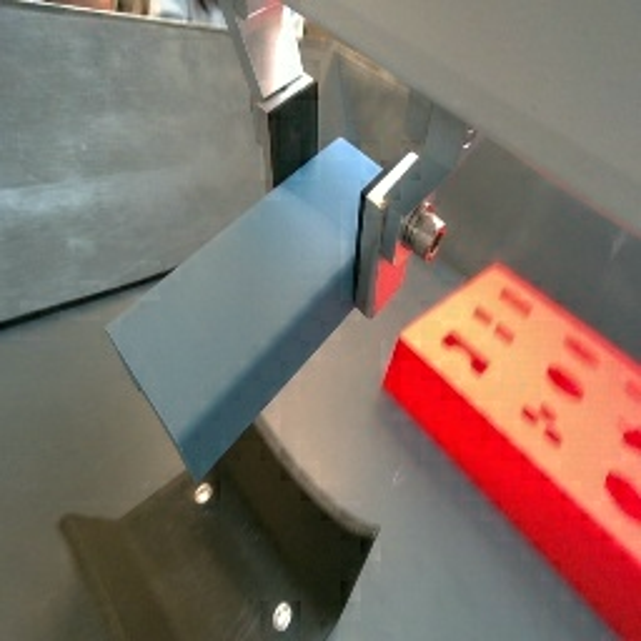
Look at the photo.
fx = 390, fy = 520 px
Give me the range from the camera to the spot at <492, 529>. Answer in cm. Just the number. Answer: 30.5
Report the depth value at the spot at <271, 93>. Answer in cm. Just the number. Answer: 12.8
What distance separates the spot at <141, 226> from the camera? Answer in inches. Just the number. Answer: 15.2
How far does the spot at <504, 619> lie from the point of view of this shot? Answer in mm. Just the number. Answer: 261
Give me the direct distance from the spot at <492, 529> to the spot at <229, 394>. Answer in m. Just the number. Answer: 0.283
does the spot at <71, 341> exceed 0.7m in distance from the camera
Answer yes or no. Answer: No.
